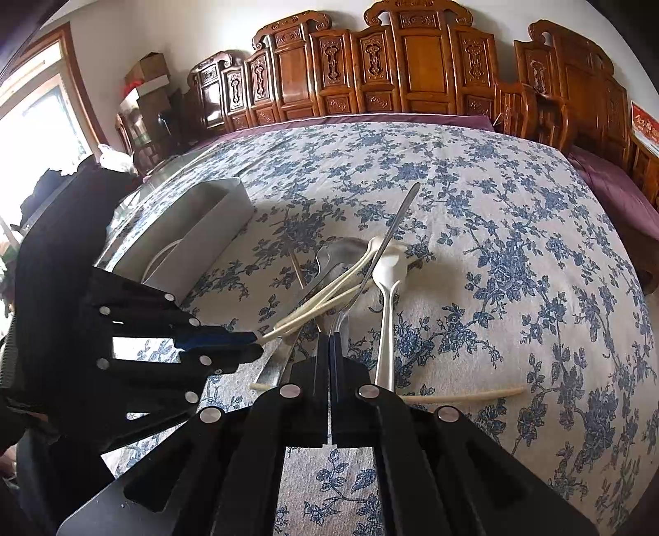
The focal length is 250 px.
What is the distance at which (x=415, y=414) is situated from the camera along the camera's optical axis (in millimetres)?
71

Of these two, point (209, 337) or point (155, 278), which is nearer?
point (209, 337)

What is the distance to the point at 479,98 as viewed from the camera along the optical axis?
766 millimetres

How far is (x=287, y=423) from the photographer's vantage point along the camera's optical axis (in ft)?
0.225

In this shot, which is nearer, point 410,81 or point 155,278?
point 155,278

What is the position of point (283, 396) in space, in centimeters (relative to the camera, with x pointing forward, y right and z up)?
(7.6, -1.5, -3.8)

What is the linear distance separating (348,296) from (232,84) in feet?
5.799

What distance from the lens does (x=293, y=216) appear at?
0.315m

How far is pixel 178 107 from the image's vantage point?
1449 mm

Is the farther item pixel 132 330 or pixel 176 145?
pixel 176 145

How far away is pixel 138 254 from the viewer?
0.286m

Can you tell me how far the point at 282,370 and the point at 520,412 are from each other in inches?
7.04

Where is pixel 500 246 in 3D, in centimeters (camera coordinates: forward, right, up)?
(21.5, 17.7, 3.3)

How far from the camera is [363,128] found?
522 mm

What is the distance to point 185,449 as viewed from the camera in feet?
0.167

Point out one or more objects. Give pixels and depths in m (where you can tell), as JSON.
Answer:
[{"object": "metal fork", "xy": [391, 230]}, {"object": "metal spoon", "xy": [387, 330], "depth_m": 0.181}]

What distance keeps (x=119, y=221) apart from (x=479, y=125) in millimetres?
1314

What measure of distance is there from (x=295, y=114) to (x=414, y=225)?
51.94 inches
